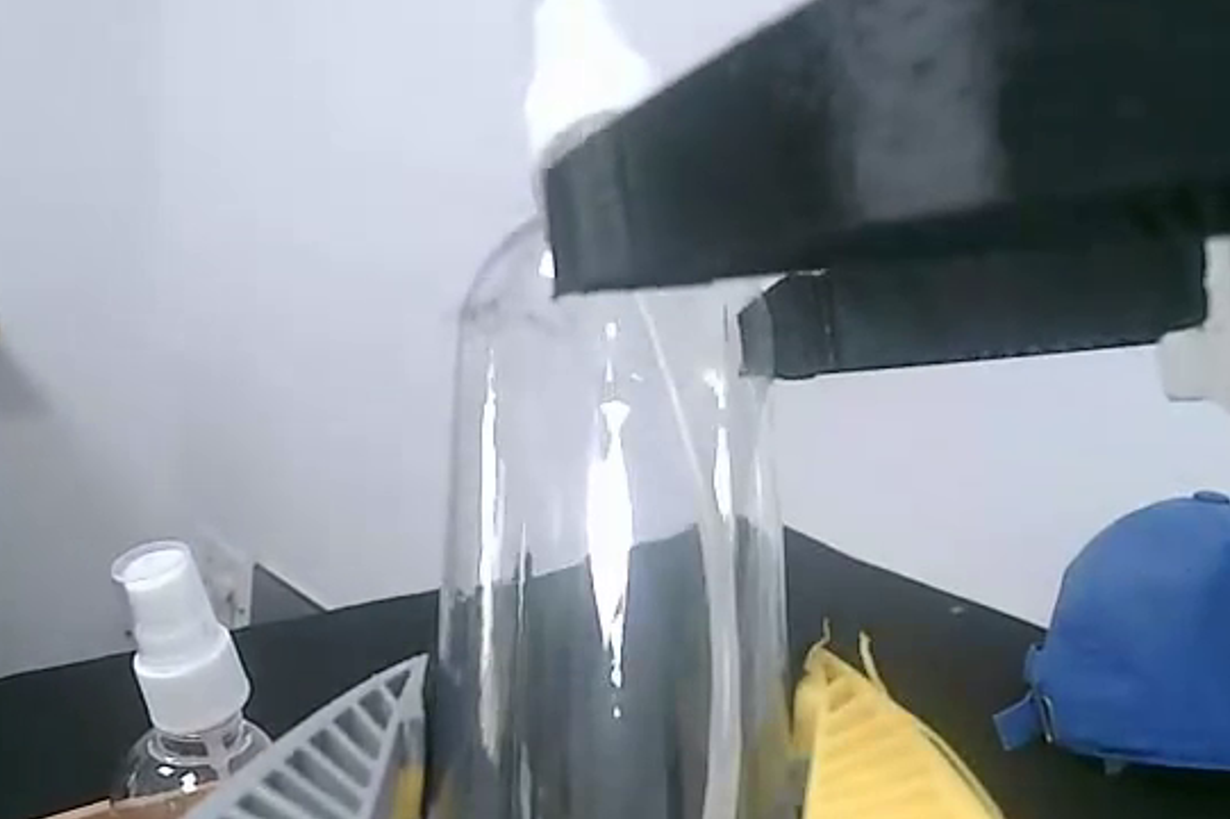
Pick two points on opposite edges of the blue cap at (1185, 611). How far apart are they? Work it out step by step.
Actual size ≈ 12.9 cm
Edges: (1153, 764), (1210, 494)
Size in pixels = sqrt((1210 - 1153)^2 + (764 - 494)^2) = 276 px
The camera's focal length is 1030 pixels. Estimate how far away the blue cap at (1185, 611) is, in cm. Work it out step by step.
Distance from the camera = focal length * actual size / size in pixels = 1030 * 12.9 / 276 = 48.1 cm
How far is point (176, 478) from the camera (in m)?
1.619
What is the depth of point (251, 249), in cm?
135.8
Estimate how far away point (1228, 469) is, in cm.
62.3
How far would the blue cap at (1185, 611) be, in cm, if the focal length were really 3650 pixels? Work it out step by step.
Distance from the camera = focal length * actual size / size in pixels = 3650 * 12.9 / 276 = 170.6 cm
